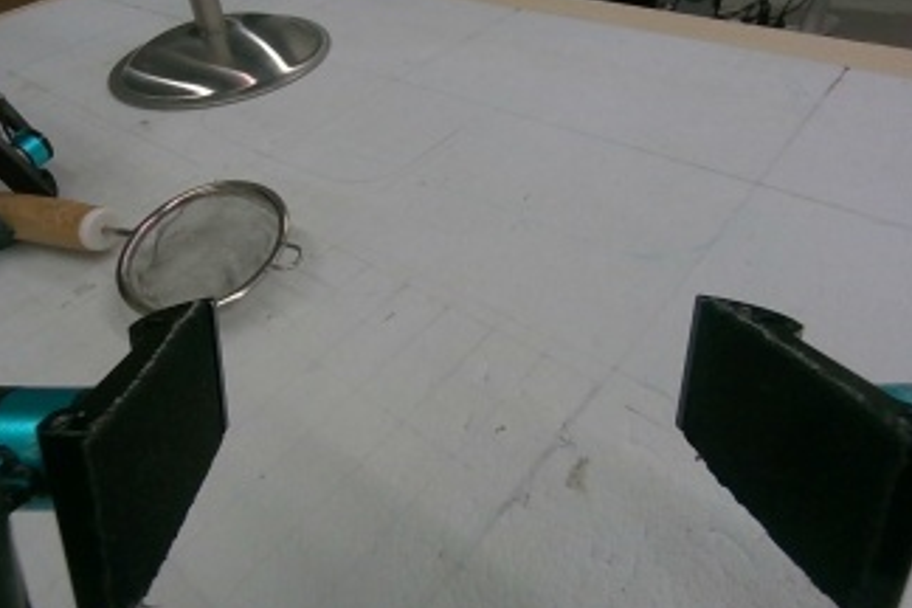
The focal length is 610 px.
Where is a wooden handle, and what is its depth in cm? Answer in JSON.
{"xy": [54, 220], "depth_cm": 25.4}
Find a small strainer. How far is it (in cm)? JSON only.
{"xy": [206, 243], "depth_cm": 25.5}
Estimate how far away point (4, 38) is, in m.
0.496
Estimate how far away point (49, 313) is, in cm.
23.8
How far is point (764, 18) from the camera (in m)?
1.746
